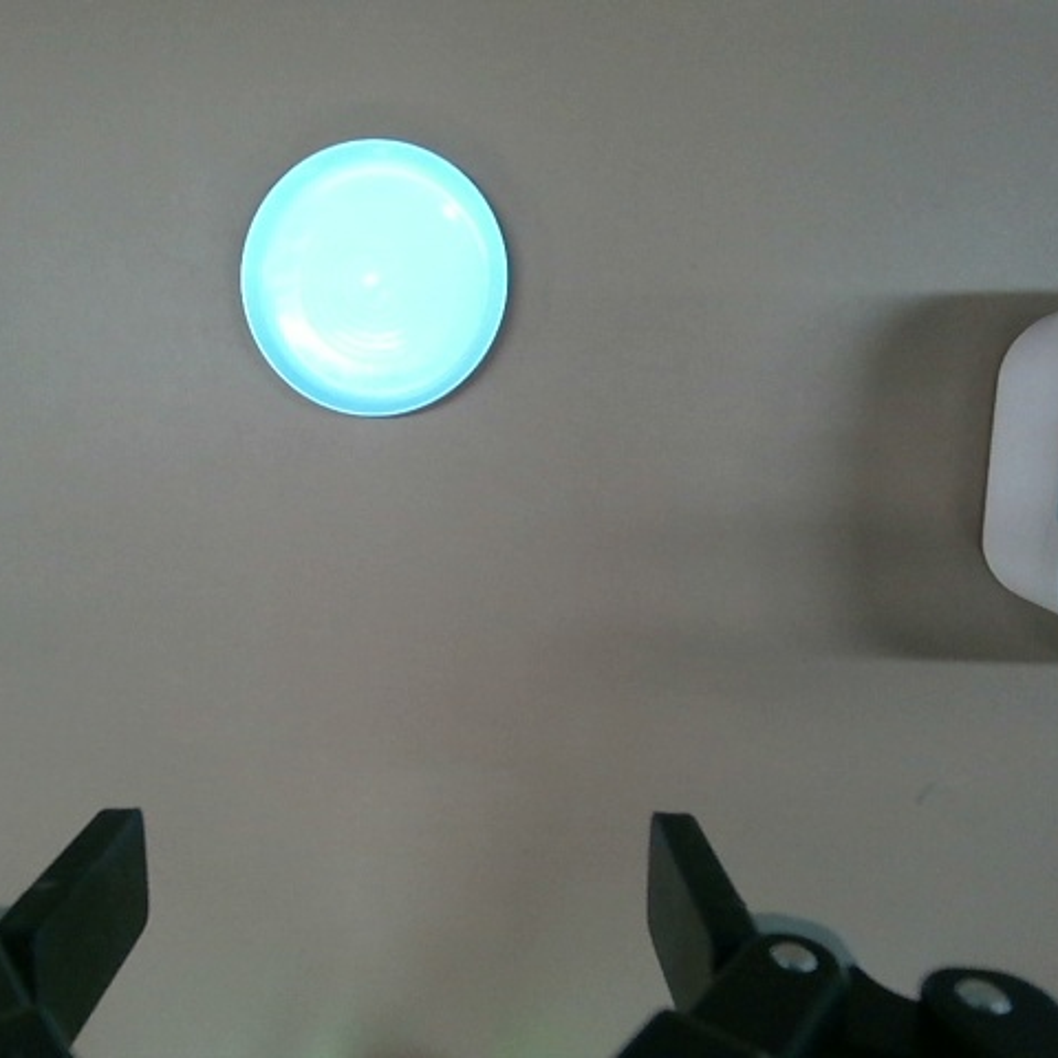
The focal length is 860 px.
What's the actual width across the blue plate?
a. 18.4 cm
b. 4.9 cm
c. 35.7 cm
d. 9.5 cm
a
Give me the range from the camera to the blue plate.
a. 59.2 cm
b. 27.9 cm
c. 267.4 cm
d. 125.9 cm
a
